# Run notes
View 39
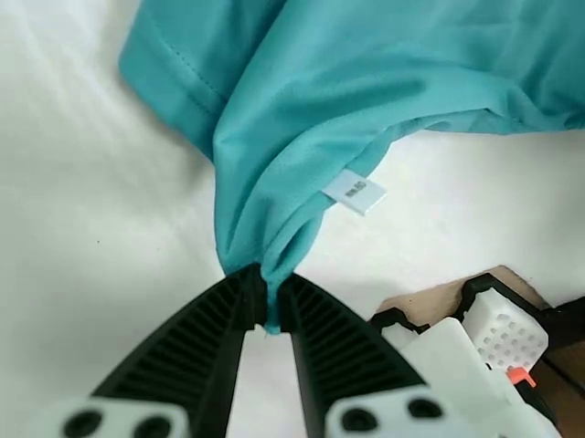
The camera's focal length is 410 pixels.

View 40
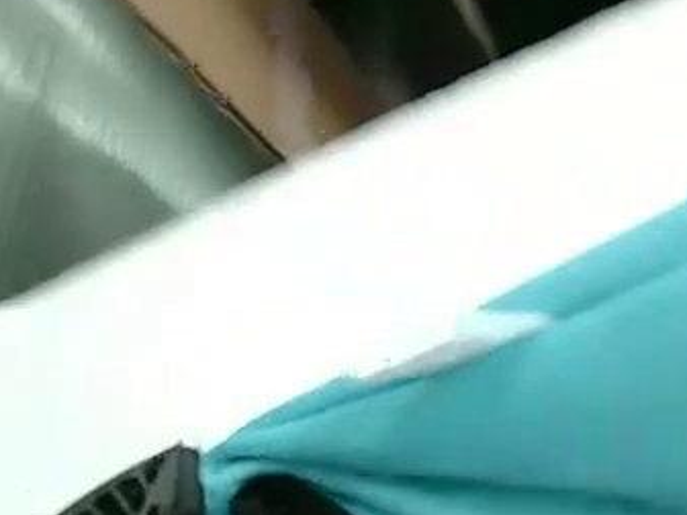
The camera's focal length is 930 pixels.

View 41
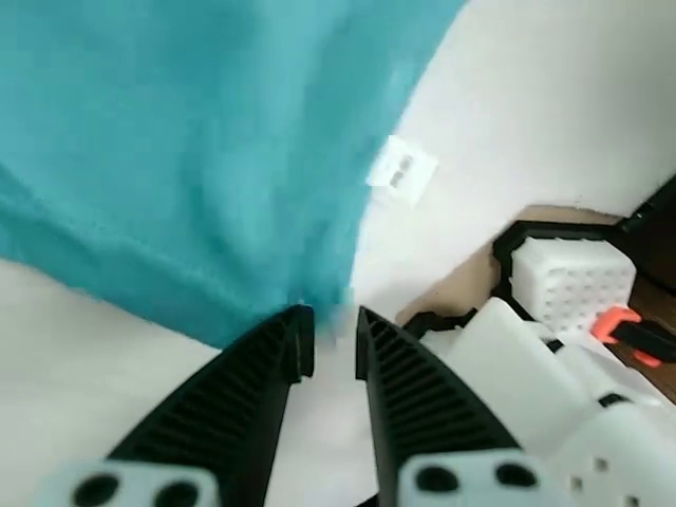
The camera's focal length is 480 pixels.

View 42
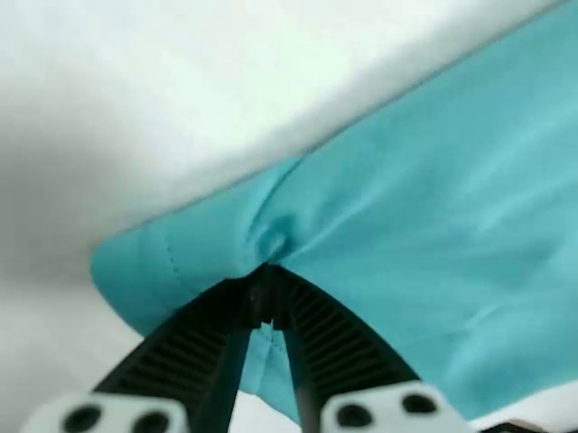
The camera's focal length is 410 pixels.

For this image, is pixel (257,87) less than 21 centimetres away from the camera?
yes
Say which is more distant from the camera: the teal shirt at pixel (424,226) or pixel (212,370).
The teal shirt at pixel (424,226) sits farther back.
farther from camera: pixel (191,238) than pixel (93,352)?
no
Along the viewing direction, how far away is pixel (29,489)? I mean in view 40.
Somewhere near 44.1 centimetres.
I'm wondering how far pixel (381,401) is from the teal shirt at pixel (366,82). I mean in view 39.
That's roughly 10.4 centimetres.
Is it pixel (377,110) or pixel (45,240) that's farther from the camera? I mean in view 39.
Pixel (45,240) is farther.
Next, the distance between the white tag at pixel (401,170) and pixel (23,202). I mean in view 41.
I'd say 10.4 centimetres.
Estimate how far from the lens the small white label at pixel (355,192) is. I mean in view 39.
It's about 13.5 centimetres away.
